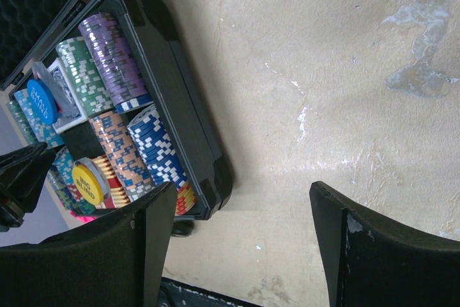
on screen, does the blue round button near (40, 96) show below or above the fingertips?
The blue round button near (40, 96) appears above the fingertips in the image.
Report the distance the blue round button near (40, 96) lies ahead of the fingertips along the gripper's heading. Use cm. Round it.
Moving straight along its axis, the tool tip reaches the level of the blue round button near (40, 96) after 15 centimeters.
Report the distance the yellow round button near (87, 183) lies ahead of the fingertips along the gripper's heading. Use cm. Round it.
Moving straight along its axis, the tool tip reaches the level of the yellow round button near (87, 183) after 9 centimeters.
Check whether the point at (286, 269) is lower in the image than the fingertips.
Yes.
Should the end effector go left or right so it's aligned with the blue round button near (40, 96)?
The blue round button near (40, 96) is positioned to the gripper's left.
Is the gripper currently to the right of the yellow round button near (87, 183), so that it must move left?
Yes
